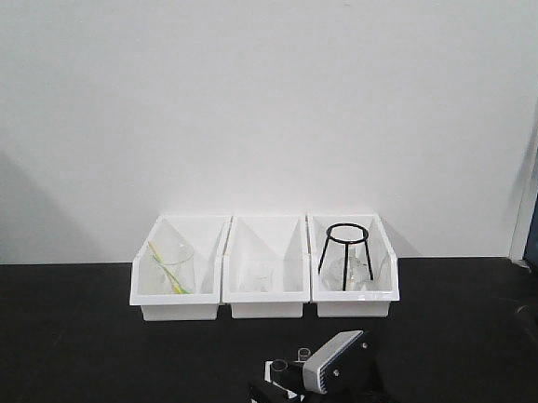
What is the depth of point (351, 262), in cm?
90.2
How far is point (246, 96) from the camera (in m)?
0.883
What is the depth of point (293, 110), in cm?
89.9
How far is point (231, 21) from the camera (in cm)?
83.1
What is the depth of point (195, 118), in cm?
89.6
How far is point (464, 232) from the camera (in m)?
1.023
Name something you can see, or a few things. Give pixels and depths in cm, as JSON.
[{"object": "clear glass flask", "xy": [357, 275], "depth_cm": 91.7}, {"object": "black wire tripod stand", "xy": [329, 232], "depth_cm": 98.8}, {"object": "yellow green stirring rod", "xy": [179, 288], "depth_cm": 89.9}, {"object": "small clear glass beaker", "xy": [260, 284], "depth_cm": 92.2}]
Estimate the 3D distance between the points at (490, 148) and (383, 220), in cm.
26.4
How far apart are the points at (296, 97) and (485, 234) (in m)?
0.523
